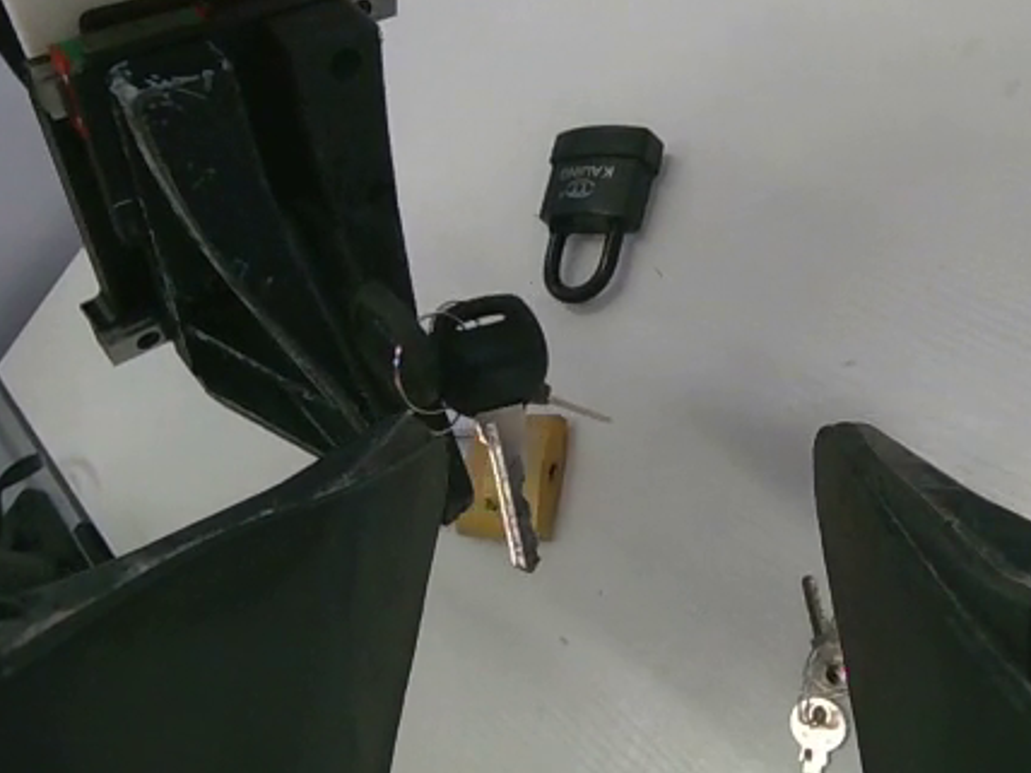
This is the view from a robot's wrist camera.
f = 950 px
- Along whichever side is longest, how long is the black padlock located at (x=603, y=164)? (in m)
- About 0.088 meters.
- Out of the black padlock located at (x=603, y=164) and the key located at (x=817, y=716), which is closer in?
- The key.
